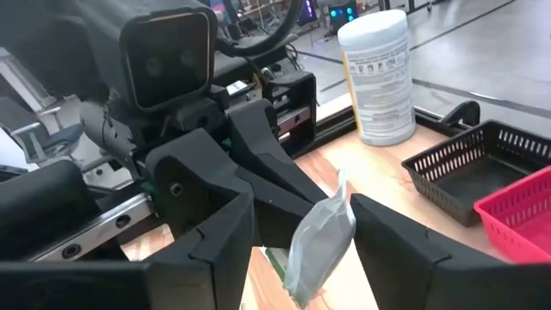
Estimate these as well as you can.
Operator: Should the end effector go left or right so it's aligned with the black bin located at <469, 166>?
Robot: Right
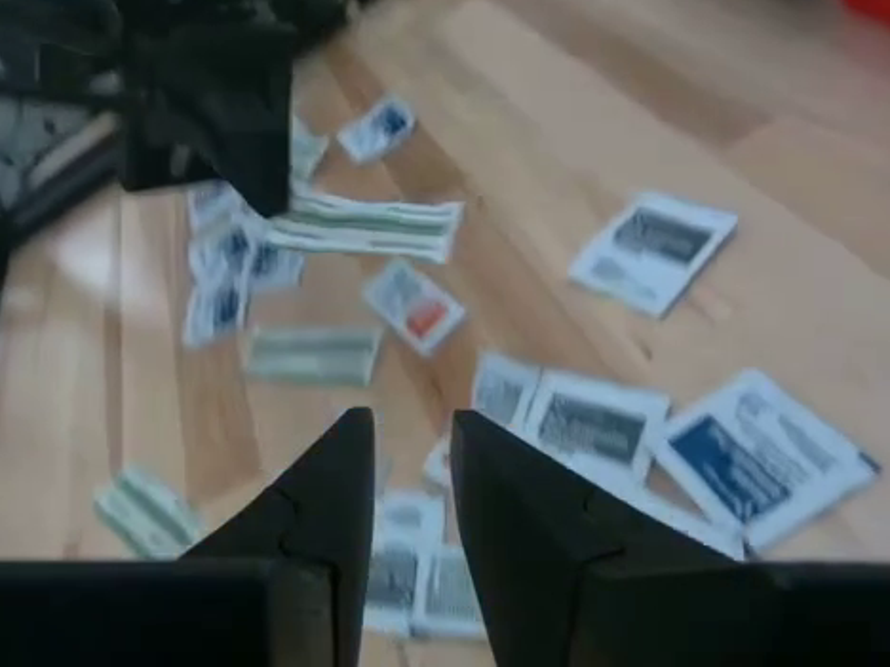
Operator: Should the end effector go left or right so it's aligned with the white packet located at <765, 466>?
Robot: Right
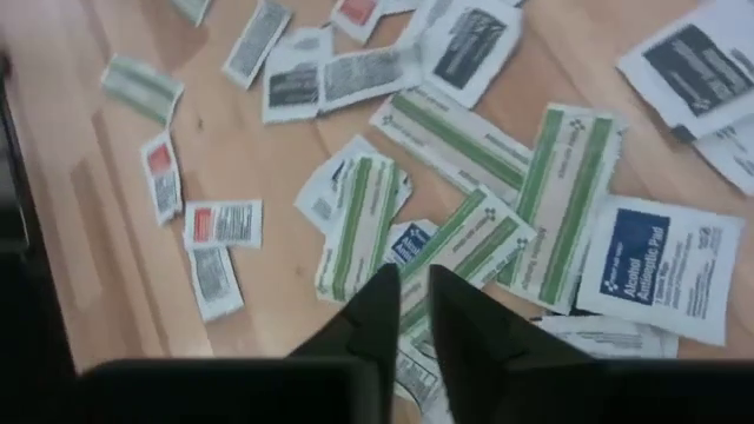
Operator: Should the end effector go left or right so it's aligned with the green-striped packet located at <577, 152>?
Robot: Right
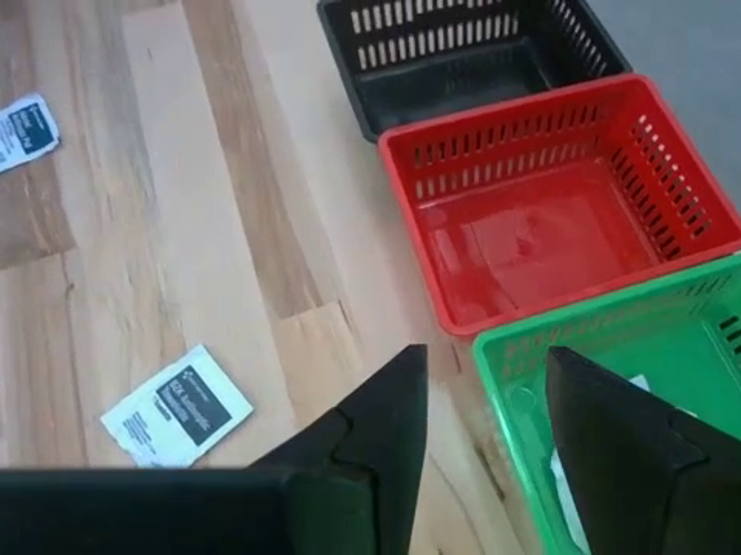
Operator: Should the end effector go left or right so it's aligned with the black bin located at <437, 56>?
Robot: Left
